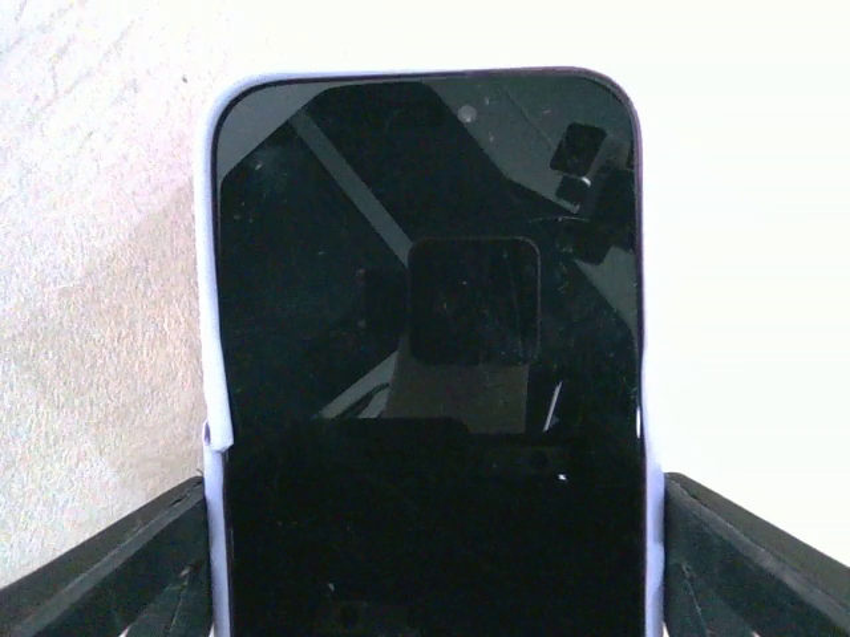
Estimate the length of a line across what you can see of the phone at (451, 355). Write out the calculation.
Physical size ≈ 7.0 cm
Edges: (204, 362), (642, 351)
Apparent size = √((642 − 204)² + (362 − 351)²) = 438 px
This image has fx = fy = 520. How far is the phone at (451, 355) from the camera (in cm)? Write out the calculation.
Depth = focal length × physical size ÷ apparent size = 520 × 7.0 ÷ 438 = 8.3 cm
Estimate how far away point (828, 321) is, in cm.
9.4
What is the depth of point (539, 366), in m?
0.08
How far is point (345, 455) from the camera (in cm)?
8.4
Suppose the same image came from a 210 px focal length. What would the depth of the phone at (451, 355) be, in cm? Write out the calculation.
Depth = focal length × physical size ÷ apparent size = 210 × 7.0 ÷ 438 = 3.4 cm
